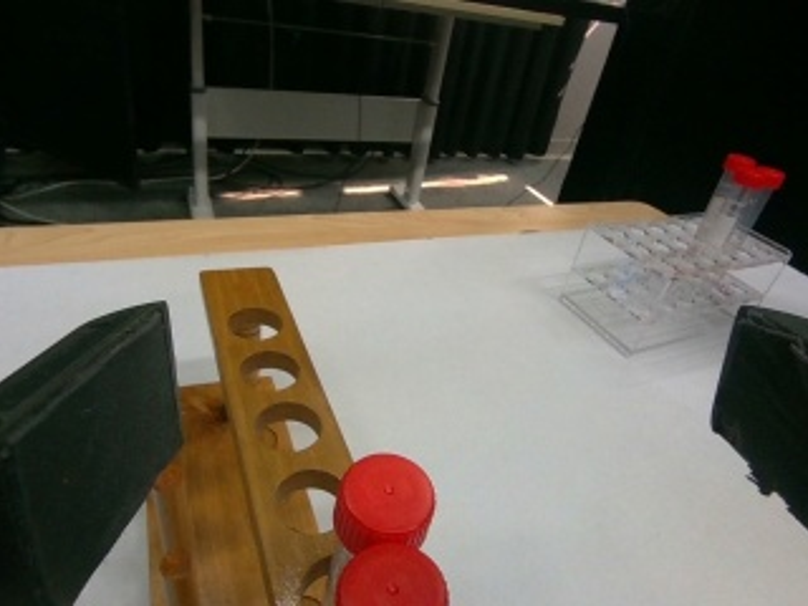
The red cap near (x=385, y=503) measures 0.020 m across.
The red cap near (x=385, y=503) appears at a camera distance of 0.114 m.
